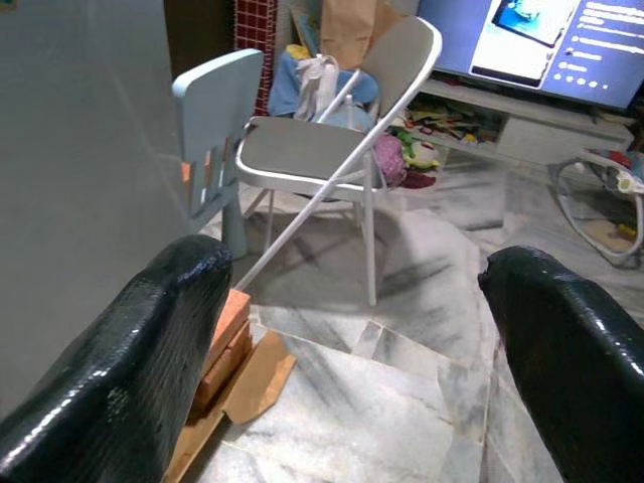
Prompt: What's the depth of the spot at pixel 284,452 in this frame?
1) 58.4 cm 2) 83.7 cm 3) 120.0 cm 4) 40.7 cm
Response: 2)

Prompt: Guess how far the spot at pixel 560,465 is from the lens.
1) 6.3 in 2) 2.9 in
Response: 2)

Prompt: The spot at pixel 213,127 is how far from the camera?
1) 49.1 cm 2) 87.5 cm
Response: 2)

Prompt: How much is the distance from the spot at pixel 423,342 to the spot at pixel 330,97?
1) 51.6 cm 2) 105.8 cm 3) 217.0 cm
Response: 2)

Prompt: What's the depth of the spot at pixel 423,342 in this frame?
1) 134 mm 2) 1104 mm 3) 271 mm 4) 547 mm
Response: 2)

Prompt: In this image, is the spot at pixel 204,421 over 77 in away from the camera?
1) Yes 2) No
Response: 2)

